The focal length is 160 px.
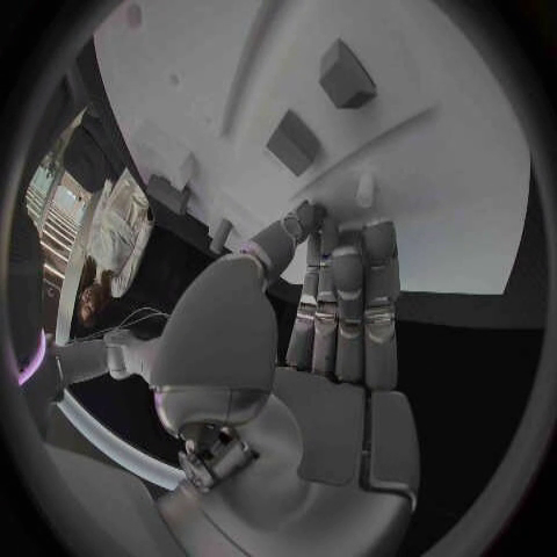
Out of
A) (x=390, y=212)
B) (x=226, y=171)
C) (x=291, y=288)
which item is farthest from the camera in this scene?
(x=291, y=288)

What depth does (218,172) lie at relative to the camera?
0.13m

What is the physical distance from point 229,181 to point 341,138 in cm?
11.1

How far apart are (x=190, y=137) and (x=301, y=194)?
4.04 inches

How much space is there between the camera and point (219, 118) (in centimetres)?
7.5

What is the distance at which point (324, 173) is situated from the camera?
91 mm

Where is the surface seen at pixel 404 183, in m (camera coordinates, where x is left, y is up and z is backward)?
(-0.070, 0.043, -0.067)

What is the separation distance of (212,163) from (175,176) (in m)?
0.05

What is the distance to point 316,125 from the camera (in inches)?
2.41

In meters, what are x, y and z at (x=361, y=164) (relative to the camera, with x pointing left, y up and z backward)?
(-0.045, 0.052, -0.073)

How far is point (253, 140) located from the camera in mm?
85

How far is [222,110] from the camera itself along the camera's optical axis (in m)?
0.07

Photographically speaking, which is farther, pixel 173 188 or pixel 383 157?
pixel 173 188

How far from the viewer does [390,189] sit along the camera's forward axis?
2.98 inches

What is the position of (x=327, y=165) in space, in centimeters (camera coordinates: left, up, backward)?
(-2.7, 5.2, -7.8)

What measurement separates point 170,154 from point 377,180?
6.64 inches

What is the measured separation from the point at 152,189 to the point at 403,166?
10.10 inches

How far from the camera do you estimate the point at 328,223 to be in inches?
4.41

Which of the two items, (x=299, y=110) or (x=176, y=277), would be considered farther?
(x=176, y=277)

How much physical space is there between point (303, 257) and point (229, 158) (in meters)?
0.14

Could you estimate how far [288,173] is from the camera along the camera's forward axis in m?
0.10

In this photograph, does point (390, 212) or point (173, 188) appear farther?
point (173, 188)

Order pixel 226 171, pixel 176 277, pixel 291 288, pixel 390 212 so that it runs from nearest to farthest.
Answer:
pixel 390 212 < pixel 226 171 < pixel 291 288 < pixel 176 277
